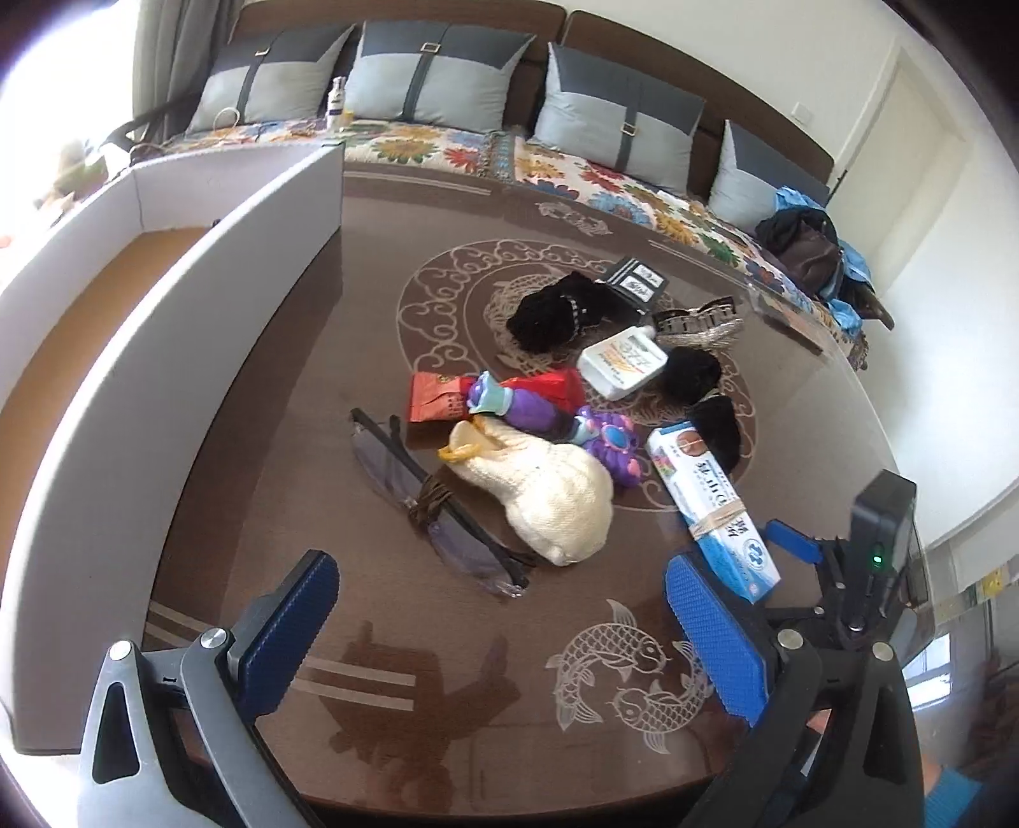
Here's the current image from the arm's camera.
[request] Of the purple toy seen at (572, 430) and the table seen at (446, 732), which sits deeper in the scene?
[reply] The purple toy.
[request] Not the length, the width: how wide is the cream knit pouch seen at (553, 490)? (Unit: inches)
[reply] 2.1 inches.
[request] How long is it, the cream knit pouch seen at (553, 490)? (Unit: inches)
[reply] 4.1 inches.
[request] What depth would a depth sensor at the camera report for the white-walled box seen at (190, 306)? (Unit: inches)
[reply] 6.1 inches.
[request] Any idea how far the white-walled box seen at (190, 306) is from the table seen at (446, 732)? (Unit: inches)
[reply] 10.1 inches.
